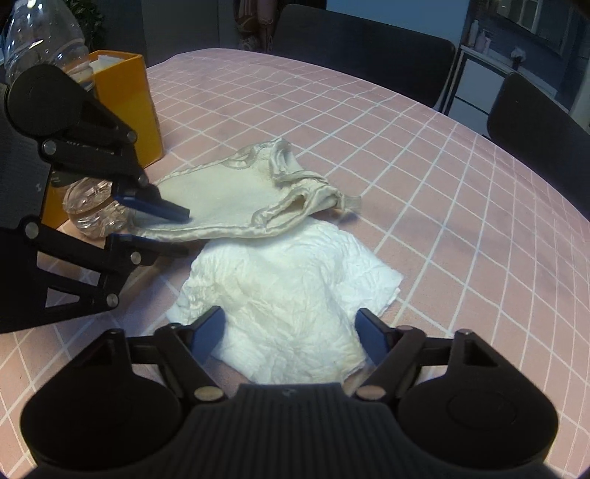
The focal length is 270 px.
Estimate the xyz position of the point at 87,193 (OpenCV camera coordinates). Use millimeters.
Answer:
(-148, -39, 151)

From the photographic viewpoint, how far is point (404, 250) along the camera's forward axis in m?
0.204

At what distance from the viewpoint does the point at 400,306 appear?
6.76 inches

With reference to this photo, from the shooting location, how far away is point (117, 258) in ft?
0.392

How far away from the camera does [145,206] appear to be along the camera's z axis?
140mm

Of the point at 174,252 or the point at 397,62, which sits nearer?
the point at 174,252

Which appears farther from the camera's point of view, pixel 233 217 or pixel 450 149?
pixel 450 149

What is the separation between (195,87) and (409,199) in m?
0.379

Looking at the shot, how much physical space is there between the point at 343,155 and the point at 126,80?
221 millimetres

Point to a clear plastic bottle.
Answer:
[92,210]

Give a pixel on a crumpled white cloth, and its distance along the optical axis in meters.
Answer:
(295,287), 0.133 meters

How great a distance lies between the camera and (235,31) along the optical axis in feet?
6.365

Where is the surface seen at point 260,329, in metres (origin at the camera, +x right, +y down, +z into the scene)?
(-0.017, 0.039, 0.127)

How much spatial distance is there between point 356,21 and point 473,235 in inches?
19.03

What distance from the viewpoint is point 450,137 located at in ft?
1.078

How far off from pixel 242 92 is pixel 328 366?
1.292 ft

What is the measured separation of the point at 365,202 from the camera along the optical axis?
0.232 metres

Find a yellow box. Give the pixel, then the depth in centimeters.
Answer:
[125,107], 17.7 centimeters

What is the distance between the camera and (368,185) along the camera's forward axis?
247mm

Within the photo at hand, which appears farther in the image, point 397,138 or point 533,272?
point 397,138
